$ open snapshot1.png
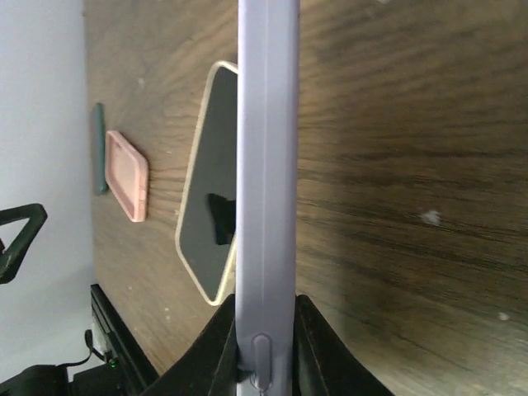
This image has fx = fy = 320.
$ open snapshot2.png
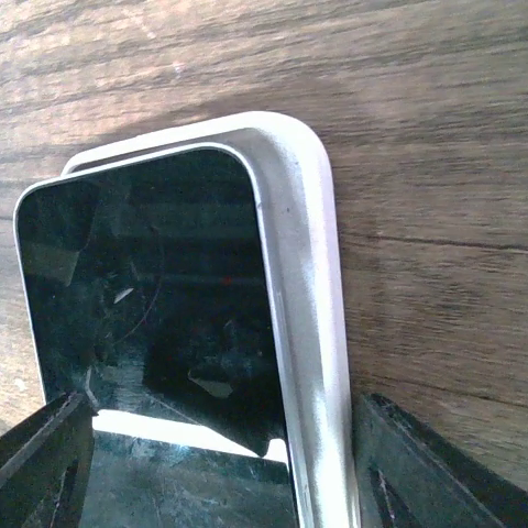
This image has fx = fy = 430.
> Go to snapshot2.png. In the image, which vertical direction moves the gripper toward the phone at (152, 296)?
up
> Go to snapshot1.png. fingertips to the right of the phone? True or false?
true
